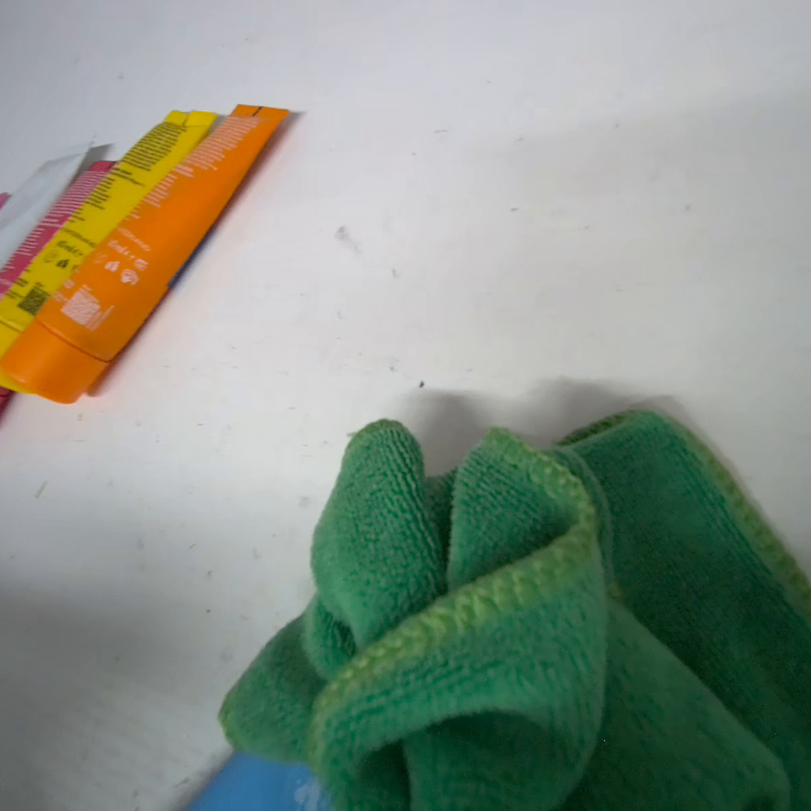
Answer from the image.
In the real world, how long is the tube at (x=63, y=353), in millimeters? It comes to about 126 mm.
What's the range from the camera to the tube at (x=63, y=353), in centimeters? Looks like 15.8 cm.
